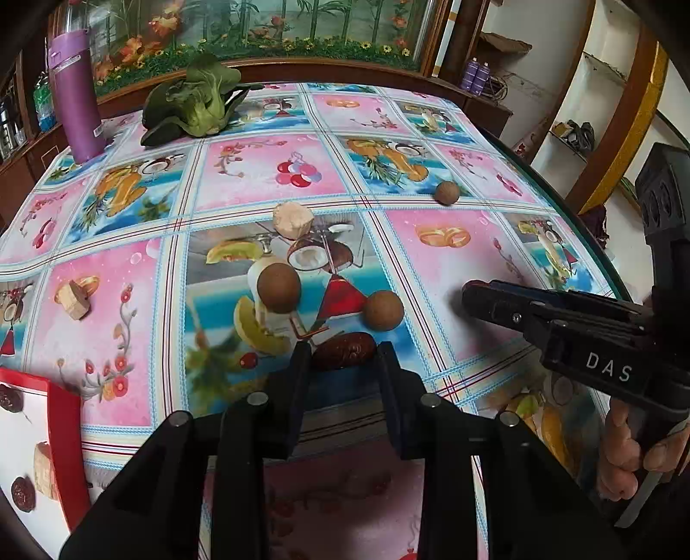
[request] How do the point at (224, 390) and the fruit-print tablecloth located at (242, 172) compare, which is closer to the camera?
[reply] point at (224, 390)
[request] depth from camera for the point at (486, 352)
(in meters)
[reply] 0.143
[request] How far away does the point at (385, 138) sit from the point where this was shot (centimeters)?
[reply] 29.6
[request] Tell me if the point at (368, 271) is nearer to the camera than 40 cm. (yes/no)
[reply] Yes.
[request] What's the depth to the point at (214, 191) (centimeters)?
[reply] 18.9
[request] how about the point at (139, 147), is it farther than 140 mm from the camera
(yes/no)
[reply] Yes.
